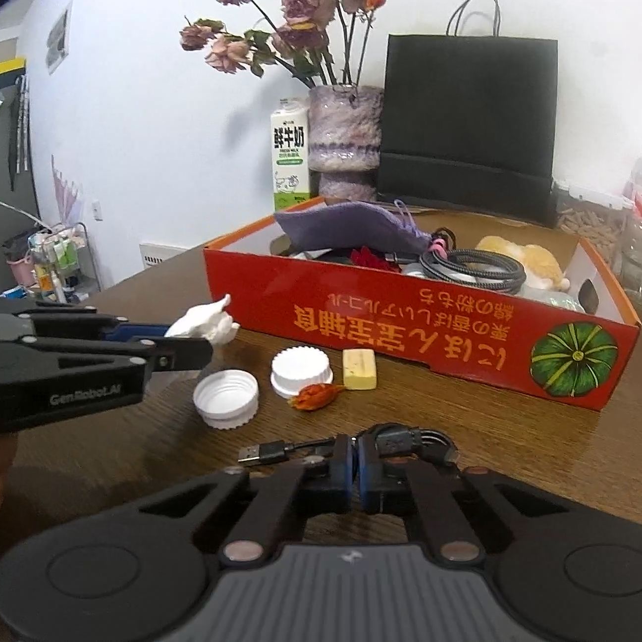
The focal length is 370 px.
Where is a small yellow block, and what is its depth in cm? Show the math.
Pixel: (359, 365)
Edges: (343, 370), (375, 369)
Span in the image = sqrt((375 - 343)^2 + (370 - 369)^2) = 32 px
Physical span: about 2.1 cm
Distance = focal length * physical span / span in the image = 370 * 2.1 / 32 = 24.3 cm
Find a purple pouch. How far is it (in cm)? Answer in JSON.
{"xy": [348, 225], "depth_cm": 32.0}
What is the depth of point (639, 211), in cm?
37.7
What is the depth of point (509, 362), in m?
0.23
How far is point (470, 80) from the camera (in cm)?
38.4
